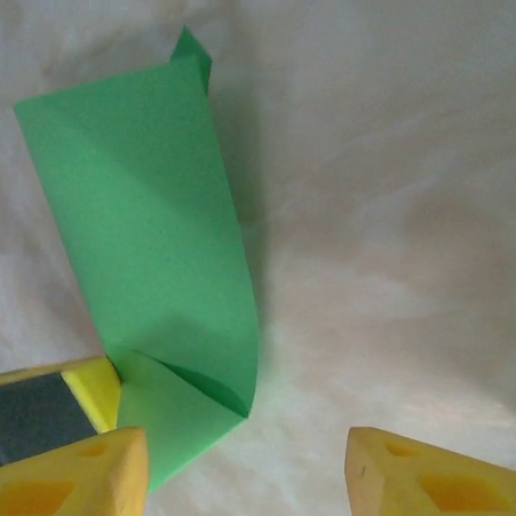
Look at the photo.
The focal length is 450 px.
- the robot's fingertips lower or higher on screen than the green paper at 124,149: lower
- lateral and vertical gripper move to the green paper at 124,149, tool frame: left: 4cm, up: 5cm
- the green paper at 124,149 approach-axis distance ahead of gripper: 8cm
